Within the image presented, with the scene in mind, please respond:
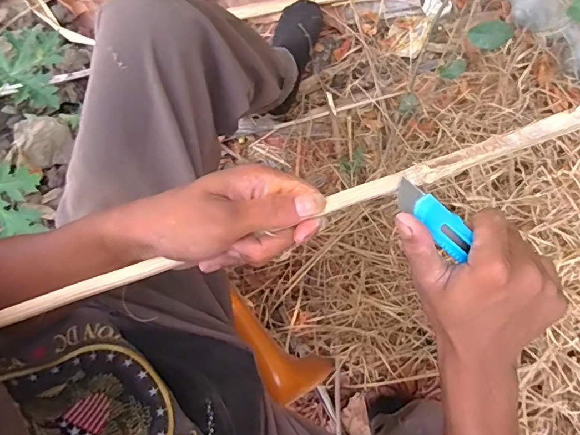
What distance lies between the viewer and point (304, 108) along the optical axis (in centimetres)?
84.6

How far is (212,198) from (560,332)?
0.553m

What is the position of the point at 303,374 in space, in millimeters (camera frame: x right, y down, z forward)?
(24, 235, 694)

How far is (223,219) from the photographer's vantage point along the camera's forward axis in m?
0.262

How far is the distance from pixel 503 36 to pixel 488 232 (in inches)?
21.26

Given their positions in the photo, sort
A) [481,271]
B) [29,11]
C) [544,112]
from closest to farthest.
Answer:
[481,271]
[544,112]
[29,11]

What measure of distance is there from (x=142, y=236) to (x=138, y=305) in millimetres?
235

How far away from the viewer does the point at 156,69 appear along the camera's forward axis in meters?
0.409

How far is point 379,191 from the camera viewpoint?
278 mm

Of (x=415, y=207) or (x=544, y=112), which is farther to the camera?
(x=544, y=112)

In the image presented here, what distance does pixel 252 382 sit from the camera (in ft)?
1.537

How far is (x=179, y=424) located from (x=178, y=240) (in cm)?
18.7

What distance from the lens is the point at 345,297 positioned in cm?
73.7

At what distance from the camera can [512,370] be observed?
294mm

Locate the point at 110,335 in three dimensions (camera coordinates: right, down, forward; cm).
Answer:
(-15.6, 10.1, 41.3)

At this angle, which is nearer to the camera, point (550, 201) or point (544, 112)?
point (550, 201)

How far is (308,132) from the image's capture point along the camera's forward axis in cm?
81.6

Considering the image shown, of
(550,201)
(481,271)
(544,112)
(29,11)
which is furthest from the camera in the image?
(29,11)

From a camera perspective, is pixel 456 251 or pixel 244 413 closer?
pixel 456 251

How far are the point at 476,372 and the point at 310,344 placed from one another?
49.3 cm

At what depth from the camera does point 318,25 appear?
0.825 metres

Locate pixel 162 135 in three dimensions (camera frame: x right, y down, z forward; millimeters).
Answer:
(-127, -85, 444)

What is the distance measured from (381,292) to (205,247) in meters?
0.500
